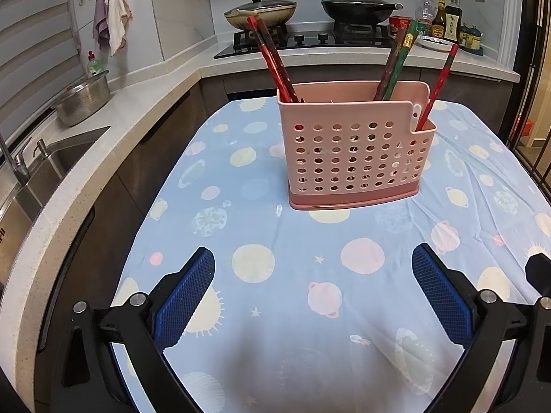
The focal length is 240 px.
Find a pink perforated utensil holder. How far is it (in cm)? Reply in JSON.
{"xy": [353, 150], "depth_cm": 26.0}
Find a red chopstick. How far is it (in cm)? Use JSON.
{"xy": [454, 48], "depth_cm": 24.7}
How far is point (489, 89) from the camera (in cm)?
77.8
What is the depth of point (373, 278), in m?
0.234
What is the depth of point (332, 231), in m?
0.284
